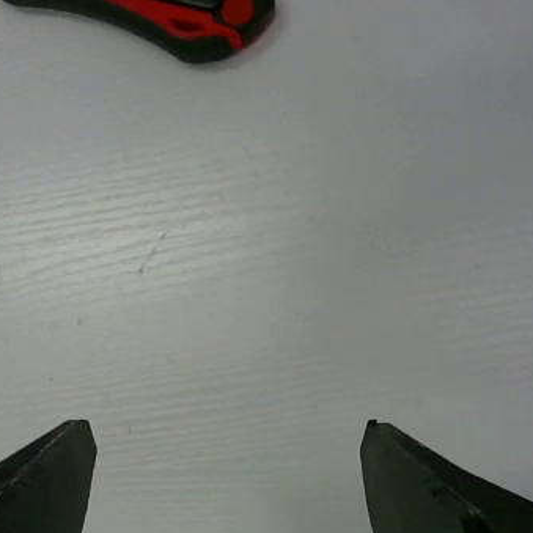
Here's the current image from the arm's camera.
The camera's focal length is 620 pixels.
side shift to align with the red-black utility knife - 0.009 m left
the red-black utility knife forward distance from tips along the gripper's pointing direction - 0.175 m
